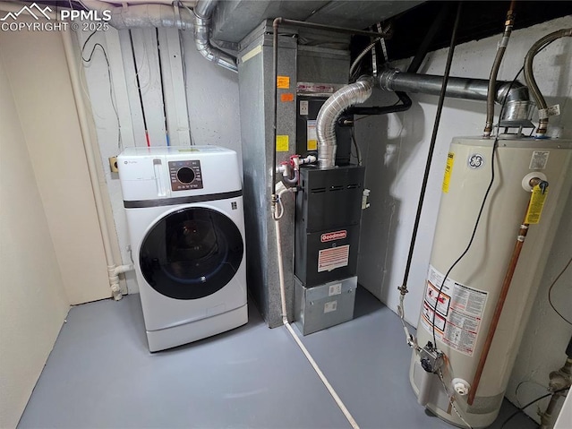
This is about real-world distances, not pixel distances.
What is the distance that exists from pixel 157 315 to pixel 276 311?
732mm

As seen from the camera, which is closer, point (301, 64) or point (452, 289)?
point (452, 289)

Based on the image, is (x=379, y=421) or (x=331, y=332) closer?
(x=379, y=421)

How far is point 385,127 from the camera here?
1.99 meters

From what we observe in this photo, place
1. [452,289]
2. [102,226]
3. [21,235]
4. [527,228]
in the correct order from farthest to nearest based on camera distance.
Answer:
1. [102,226]
2. [21,235]
3. [452,289]
4. [527,228]

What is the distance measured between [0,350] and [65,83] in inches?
59.6

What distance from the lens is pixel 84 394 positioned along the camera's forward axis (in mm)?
1481

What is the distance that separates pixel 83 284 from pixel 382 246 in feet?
7.44

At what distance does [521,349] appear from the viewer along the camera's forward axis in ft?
4.53

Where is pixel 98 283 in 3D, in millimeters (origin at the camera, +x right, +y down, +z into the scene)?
(-1434, 528, 2213)

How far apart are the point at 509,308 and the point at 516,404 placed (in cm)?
68

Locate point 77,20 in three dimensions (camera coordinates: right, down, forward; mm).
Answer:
(-1254, -1168, 1735)

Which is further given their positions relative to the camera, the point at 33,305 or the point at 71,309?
the point at 71,309

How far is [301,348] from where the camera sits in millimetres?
1776

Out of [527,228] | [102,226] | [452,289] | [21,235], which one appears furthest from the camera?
[102,226]

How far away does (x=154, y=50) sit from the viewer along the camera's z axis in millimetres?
1922

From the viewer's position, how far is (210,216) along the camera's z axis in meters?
1.62

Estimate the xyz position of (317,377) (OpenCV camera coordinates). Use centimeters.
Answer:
(17, 89, 158)

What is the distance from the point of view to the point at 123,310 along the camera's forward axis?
7.02 feet

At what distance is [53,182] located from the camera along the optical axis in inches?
75.8

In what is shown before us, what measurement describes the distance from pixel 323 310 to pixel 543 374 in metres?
1.09

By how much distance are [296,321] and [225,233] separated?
2.69 feet

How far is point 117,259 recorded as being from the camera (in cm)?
223
